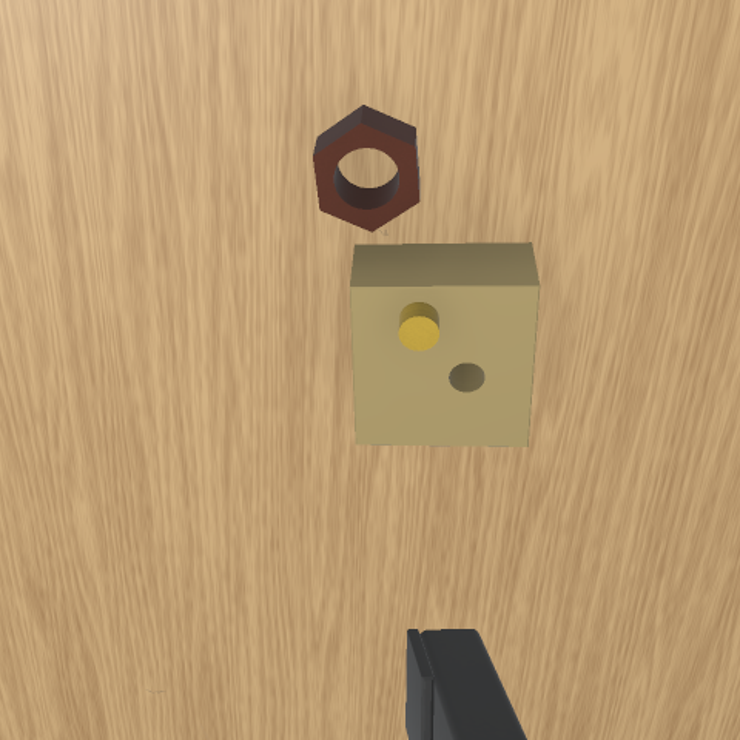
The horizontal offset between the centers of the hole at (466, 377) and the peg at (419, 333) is 28mm.
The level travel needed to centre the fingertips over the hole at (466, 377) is 96mm.
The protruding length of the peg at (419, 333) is 9mm.
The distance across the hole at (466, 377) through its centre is 12mm.
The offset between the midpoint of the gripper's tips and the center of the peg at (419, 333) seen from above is 69mm.
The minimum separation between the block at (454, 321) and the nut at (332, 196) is 13mm.
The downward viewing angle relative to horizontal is 57 deg.
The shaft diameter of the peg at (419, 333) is 13mm.
